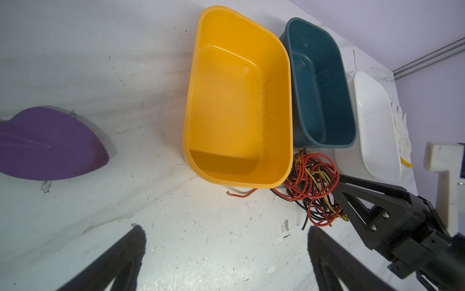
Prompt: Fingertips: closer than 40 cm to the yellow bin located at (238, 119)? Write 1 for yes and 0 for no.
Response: 1

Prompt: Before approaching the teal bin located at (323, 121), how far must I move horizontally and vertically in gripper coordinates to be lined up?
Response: 22.9 cm to the right; 4.3 cm down

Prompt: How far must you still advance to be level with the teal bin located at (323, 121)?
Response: 30.2 cm

